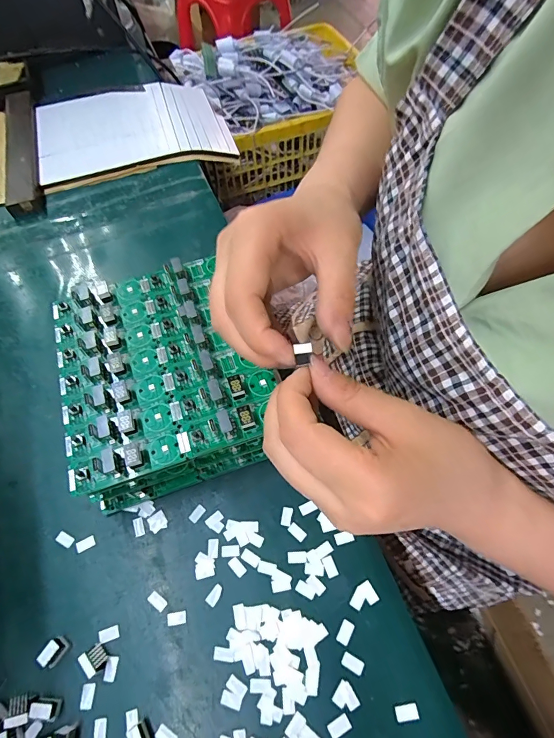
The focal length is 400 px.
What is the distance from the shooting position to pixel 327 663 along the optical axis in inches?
8.58

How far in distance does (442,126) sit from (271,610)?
0.280 m

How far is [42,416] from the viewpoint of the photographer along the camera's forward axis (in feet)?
0.959

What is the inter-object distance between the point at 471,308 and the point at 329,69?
3.933 feet

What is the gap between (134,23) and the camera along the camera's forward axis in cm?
59.8

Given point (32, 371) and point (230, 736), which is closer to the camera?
point (230, 736)

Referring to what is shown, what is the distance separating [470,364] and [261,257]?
0.361 ft

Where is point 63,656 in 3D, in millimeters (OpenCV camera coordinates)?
(-121, 163, 220)

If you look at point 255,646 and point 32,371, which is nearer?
point 255,646

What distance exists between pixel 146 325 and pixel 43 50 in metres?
0.476

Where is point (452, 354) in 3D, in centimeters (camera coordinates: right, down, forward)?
(8.5, -0.7, 19.4)

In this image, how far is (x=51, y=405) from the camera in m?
0.295

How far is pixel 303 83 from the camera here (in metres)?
1.011

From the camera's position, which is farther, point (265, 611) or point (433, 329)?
point (265, 611)

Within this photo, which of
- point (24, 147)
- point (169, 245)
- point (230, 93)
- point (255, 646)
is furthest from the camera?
point (230, 93)

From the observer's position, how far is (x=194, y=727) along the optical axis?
207 mm

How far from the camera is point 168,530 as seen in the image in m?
0.254

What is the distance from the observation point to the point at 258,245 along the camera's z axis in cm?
18.2

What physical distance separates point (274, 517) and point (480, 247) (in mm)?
193

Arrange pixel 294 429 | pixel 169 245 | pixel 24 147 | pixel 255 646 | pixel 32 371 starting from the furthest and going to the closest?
pixel 24 147 → pixel 169 245 → pixel 32 371 → pixel 255 646 → pixel 294 429

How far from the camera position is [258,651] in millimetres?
221

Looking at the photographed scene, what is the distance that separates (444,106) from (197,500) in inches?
10.52

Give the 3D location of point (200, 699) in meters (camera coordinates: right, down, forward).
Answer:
(-0.042, 0.179, 0.212)
